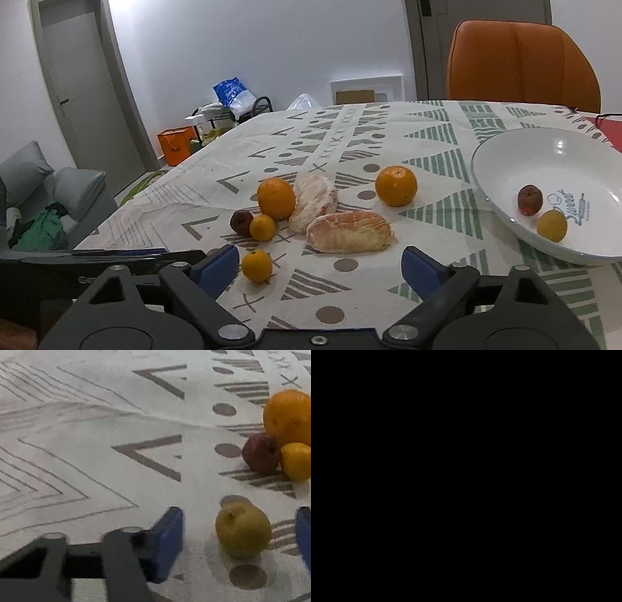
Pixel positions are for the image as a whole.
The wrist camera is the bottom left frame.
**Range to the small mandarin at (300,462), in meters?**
~0.206 m.

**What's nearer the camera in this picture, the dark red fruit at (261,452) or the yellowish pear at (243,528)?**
The yellowish pear.

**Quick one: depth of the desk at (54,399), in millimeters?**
~247 mm.

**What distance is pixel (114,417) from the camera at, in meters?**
~0.238 m.

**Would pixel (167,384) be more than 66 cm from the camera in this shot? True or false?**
False.

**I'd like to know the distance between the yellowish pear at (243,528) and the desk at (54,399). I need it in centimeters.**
~16.7 cm.

